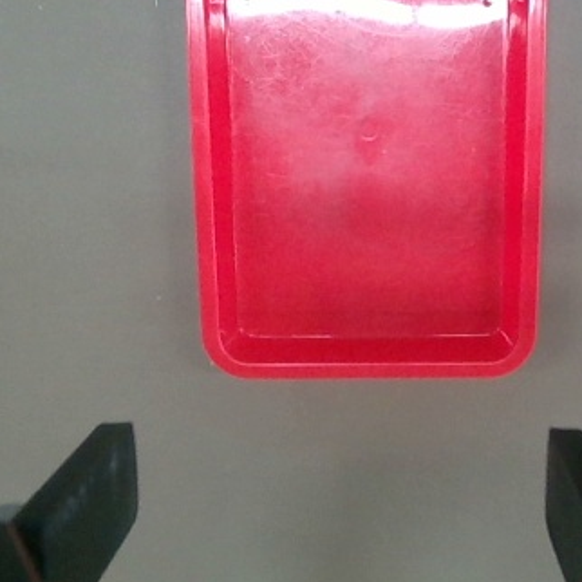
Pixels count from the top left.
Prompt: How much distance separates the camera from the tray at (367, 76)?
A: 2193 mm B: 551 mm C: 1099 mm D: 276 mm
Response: B

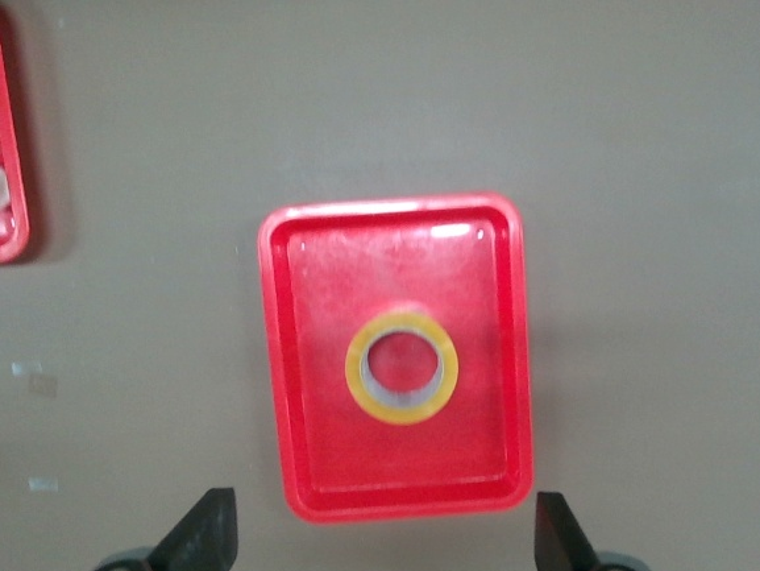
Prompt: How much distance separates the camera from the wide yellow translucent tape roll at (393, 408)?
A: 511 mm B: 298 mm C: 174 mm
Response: A

